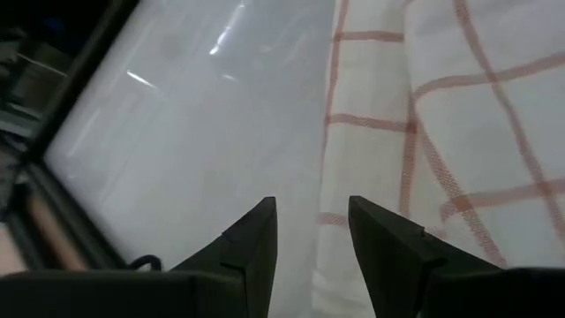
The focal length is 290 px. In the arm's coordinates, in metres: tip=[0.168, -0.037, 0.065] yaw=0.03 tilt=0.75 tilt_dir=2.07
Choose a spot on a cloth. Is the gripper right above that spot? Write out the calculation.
Cloth: pixel (444, 148)
Going straight down, the gripper lands at: (352, 228)
Offset right in the image ≈ 0.059 m
Offset up in the image ≈ 0.043 m
Image right, in the arm's axes = (cos(yaw), sin(yaw)) = (cos(0.03), sin(0.03)) = (1.000, 0.030)
Image up, in the arm's axes = (-sin(yaw), cos(yaw)) = (-0.030, 1.000)
Move = offset right * image right + offset up * image up = 0.059 * (1.000, 0.030) + 0.043 * (-0.030, 1.000) = (0.058, 0.045) m
New position = tip + move = (0.168, -0.037) + (0.058, 0.045) = (0.226, 0.008) m
Distance to move = sqrt(0.058^2 + 0.045^2) = 0.073 m
Lined up (within 0.02 m)? 0.073 >= 0.02, so no
